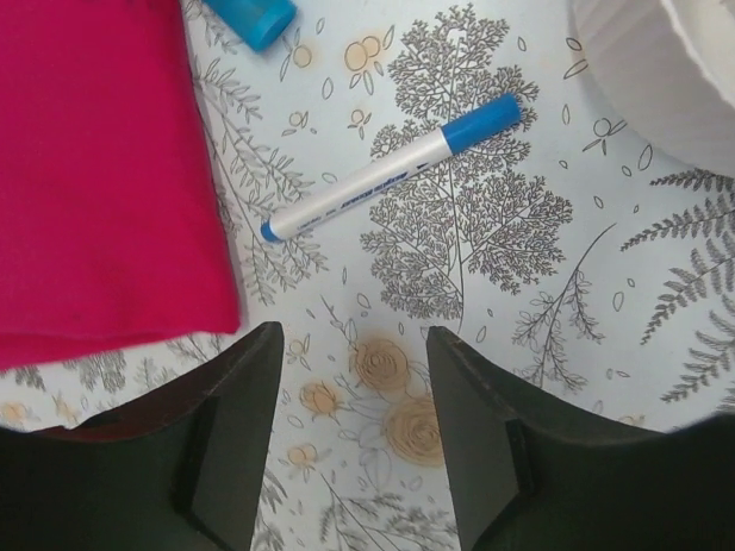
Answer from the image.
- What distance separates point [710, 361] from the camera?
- 19.9 cm
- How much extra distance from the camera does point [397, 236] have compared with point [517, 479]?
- 14.5 cm
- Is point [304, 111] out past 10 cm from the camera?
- yes
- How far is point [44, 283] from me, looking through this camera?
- 22.8 cm
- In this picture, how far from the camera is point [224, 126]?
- 21.7 cm
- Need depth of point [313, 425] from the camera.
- 24.6 cm
